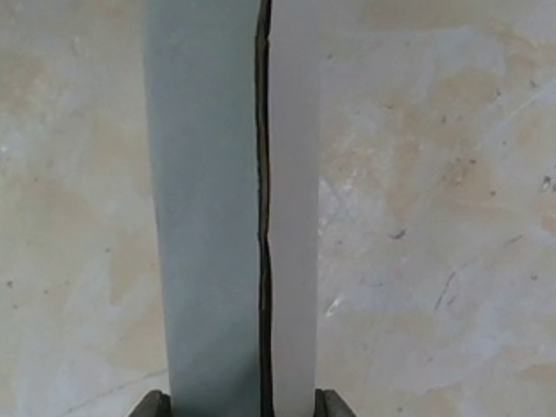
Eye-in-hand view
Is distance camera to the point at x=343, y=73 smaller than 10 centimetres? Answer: no
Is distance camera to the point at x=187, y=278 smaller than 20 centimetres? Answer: yes
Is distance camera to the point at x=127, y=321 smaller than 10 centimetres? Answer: no
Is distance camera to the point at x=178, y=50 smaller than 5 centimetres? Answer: no
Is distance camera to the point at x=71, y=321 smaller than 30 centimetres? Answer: yes
